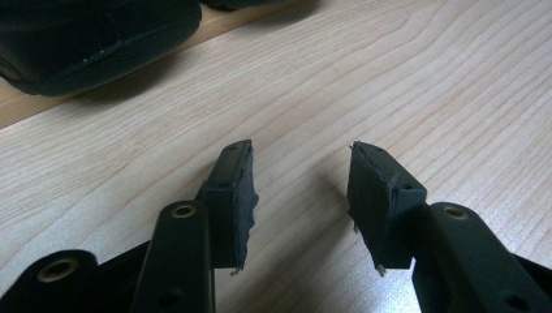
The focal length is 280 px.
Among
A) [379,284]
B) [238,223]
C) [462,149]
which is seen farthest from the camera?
[462,149]

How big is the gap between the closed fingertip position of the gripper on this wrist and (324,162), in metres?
0.012

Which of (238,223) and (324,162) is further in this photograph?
(324,162)

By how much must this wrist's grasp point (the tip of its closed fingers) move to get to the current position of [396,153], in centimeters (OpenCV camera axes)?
(4.2, -0.9, 0.7)

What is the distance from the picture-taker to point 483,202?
0.113 metres

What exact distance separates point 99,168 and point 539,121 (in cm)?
19.6

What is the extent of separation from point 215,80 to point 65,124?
0.066 metres

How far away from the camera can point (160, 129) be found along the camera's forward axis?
0.119 m

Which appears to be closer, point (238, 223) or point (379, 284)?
point (238, 223)

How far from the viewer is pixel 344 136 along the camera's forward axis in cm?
12.3

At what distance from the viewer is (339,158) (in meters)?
0.118

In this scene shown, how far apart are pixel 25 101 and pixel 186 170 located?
0.072m

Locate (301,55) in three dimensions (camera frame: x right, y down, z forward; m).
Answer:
(0.013, -0.051, 0.141)

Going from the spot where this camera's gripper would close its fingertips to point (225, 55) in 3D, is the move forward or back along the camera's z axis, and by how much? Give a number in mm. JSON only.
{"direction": "forward", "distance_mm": 25}

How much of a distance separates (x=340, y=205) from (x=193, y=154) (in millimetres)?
62

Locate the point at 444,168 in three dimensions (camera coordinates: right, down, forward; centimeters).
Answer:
(7.1, 0.5, 11.9)

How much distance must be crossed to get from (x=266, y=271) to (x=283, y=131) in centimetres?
5.7

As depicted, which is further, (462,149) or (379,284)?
(462,149)

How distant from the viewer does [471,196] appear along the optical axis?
11.4 cm

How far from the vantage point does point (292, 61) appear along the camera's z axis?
13.9 centimetres

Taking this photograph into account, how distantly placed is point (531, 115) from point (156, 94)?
17.6cm

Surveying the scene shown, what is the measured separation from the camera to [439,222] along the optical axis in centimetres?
6.3

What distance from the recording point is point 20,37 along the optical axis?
84 mm

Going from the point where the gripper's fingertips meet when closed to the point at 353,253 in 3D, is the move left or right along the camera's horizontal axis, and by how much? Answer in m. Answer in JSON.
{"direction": "right", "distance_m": 0.019}

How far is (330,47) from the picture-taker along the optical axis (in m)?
0.145

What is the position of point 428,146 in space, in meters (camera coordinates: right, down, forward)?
(0.067, -0.004, 0.123)

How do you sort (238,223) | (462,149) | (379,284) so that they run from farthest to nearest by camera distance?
(462,149) → (379,284) → (238,223)
